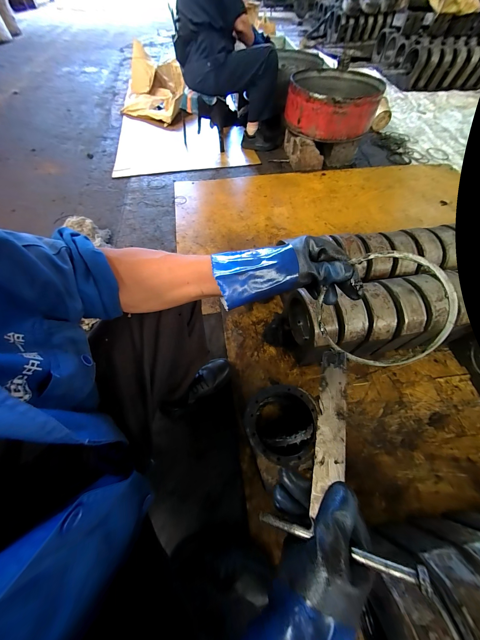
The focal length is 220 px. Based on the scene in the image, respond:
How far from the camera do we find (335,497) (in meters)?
0.226

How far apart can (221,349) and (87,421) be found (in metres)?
0.643

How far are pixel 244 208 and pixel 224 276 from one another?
1.228 meters

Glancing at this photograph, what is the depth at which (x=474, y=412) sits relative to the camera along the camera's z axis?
2.539 ft

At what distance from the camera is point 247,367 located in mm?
829

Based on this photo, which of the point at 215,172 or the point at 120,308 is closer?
the point at 120,308

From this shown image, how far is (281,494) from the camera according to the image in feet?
0.835

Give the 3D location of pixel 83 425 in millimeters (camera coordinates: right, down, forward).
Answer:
(-159, 108, 222)

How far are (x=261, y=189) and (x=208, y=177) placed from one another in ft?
1.359

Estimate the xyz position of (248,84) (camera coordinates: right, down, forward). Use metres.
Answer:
(0.059, -1.591, 1.477)

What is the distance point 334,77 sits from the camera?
1.605 metres

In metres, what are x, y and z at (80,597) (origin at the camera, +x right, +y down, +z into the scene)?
(-0.169, 0.293, 0.231)

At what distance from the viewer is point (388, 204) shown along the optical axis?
4.573ft

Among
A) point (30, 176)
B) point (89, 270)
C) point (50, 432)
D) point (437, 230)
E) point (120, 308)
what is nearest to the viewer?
point (50, 432)

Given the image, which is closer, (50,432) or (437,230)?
(50,432)

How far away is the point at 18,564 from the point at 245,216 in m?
1.421

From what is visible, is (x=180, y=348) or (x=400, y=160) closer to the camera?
(x=180, y=348)

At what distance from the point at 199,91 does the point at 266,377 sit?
2.030 meters

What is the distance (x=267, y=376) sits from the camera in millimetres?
817

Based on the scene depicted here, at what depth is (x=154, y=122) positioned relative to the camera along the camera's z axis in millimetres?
2082

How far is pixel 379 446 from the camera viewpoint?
712 millimetres

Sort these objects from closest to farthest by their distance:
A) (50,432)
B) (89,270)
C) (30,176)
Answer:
1. (50,432)
2. (89,270)
3. (30,176)

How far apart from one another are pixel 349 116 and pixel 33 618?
2009 millimetres
